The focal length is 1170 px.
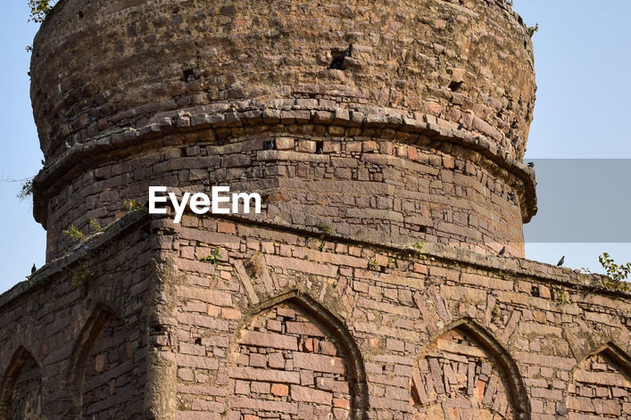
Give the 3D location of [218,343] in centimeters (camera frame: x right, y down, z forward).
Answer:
(-88, 121, 1057)

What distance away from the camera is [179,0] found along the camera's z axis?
14.1 metres

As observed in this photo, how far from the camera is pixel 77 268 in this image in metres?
11.8

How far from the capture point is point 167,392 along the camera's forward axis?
10.1 meters

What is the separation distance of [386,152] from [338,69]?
1.17m

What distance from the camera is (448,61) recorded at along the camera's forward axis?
47.7ft

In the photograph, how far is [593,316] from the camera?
13262mm

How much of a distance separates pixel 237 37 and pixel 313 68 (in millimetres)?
980

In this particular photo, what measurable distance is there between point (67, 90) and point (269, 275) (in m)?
5.17

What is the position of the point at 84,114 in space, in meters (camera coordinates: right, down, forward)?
(-2.91, -1.20, 14.65)

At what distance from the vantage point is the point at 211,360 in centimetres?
1049

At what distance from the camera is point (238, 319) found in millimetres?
10794

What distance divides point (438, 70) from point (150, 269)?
543 cm

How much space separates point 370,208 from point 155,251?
11.2ft

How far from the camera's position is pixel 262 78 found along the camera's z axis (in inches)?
541

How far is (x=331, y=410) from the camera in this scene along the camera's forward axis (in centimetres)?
1108

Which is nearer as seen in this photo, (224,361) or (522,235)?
(224,361)

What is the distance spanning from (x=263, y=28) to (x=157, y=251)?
429 cm

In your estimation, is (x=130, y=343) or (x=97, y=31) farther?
(x=97, y=31)

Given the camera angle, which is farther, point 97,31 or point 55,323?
point 97,31

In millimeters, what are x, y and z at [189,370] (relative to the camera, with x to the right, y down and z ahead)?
(-1114, 1421, 10329)
